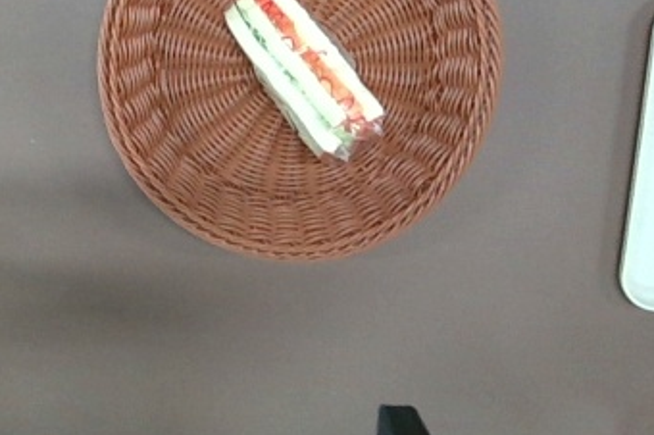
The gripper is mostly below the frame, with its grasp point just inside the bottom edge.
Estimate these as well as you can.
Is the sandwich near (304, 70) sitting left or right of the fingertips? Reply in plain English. To bring the tool in line with the sandwich near (304, 70), nudge it right.
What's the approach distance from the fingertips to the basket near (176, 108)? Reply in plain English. Along where the gripper points, the separation between its tips and the basket near (176, 108) is 443 mm.
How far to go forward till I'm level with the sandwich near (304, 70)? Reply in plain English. To be level with the sandwich near (304, 70), the gripper must still advance 356 mm.
